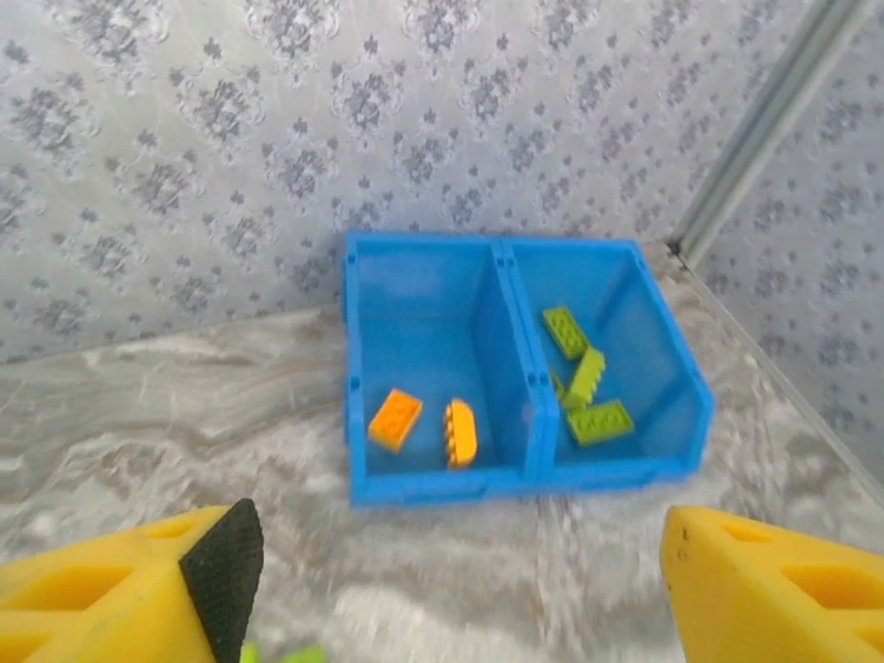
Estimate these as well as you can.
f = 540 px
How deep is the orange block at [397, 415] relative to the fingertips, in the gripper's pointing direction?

Roughly 35.1 centimetres ahead of the tips.

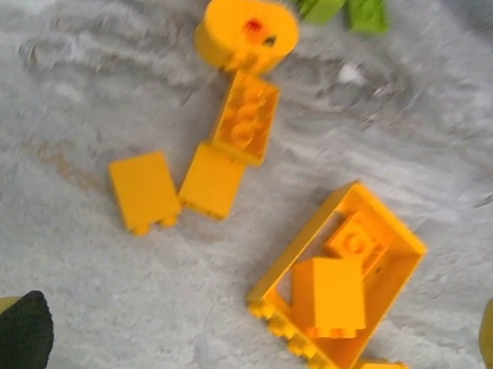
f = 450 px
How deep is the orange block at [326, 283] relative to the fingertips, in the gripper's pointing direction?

Roughly 12.9 centimetres ahead of the tips.

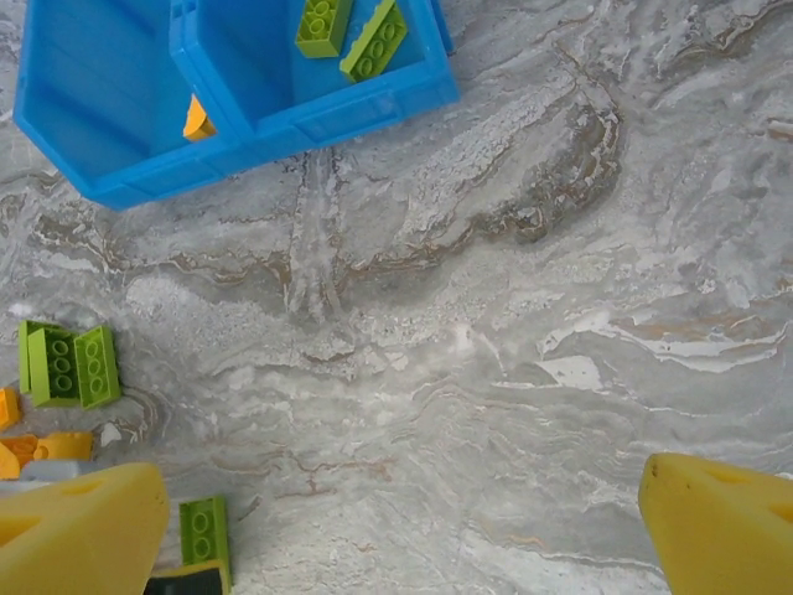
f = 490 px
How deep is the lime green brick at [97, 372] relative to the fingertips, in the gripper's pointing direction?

Roughly 26.5 centimetres ahead of the tips.

